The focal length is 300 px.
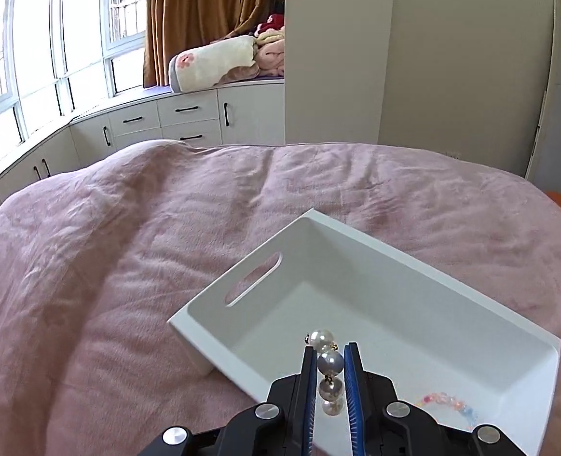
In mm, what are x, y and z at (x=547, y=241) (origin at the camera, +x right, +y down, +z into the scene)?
(487, 0, 383)

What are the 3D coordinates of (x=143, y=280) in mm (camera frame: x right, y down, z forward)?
(-182, 61, 354)

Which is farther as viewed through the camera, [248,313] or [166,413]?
[248,313]

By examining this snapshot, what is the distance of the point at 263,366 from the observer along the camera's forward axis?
283mm

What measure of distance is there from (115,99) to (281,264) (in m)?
2.156

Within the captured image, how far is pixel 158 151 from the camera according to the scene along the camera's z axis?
62.5 cm

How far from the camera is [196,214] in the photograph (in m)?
0.471

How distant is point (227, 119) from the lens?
1503mm

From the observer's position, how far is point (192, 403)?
24.4 cm

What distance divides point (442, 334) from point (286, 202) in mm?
330

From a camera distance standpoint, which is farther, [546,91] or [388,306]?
[546,91]

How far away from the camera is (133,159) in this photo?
580 millimetres

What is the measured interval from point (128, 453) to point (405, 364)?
29.8 centimetres

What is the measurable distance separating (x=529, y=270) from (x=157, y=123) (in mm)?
1758

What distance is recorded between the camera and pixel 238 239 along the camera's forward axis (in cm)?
43.1

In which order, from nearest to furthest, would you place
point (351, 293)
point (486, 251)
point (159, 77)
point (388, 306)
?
point (388, 306) < point (351, 293) < point (486, 251) < point (159, 77)

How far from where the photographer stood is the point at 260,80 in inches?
53.59

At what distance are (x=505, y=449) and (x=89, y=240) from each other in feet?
1.656

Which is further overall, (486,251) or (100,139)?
(100,139)

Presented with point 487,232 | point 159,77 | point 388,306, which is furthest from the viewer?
point 159,77

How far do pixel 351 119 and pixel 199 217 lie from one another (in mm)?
891

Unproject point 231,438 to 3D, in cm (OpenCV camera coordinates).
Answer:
(-1.5, 5.3, 6.2)

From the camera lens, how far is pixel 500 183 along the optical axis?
0.558 meters
